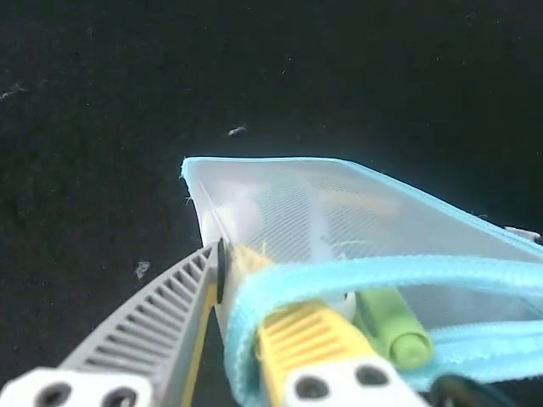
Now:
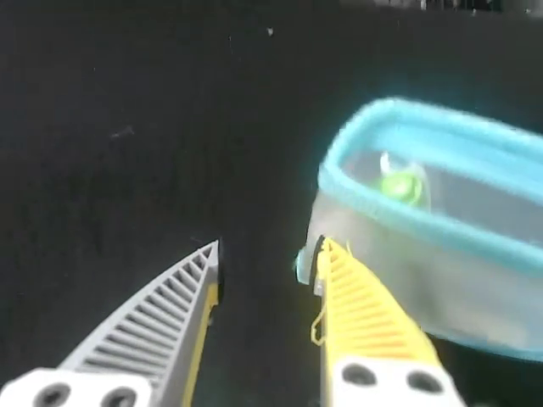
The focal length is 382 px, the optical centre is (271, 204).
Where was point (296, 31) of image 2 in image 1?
out of view
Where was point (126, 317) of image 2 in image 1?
on the gripper
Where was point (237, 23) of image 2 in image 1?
out of view
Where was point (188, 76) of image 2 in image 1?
[67, 28]
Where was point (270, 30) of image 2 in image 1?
out of view
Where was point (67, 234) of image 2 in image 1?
out of view
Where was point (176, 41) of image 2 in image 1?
out of view
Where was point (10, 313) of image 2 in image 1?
out of view
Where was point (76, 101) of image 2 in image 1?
out of view
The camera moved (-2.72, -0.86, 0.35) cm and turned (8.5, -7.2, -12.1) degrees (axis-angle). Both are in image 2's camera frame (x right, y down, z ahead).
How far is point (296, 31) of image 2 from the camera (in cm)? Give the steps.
Match in image 1: out of view, so can't triangulate
Estimated depth ≈ 47.1 cm
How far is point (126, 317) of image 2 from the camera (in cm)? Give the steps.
Match in image 1: it moves with the camera, so can't triangulate
Estimated depth ≈ 9.9 cm
